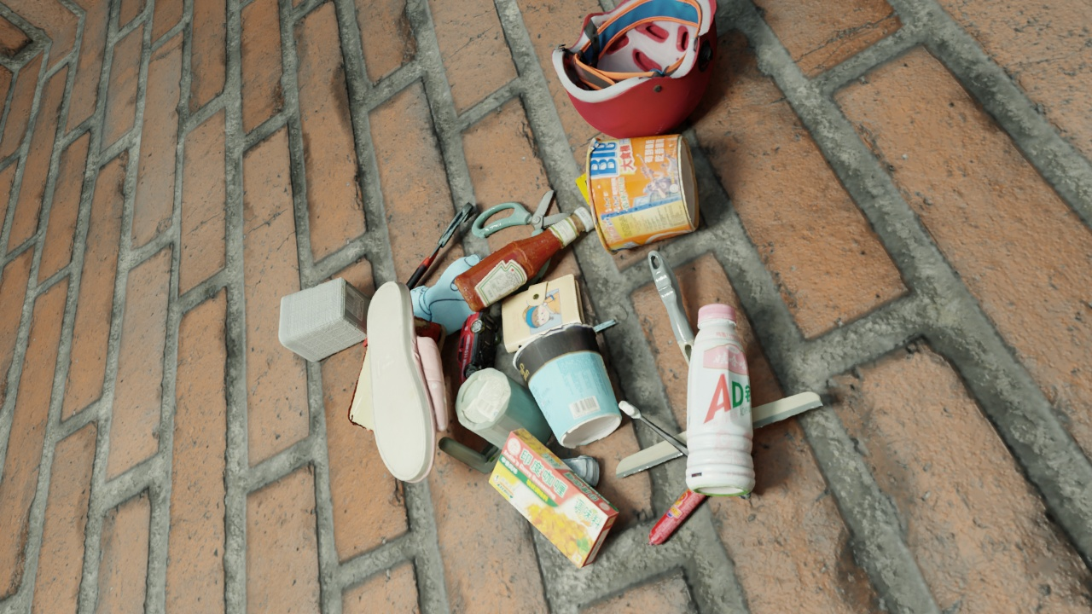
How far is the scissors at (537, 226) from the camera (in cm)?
113.7
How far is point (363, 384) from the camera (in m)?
1.037
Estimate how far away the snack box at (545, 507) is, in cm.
89.4
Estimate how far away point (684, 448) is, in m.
0.845
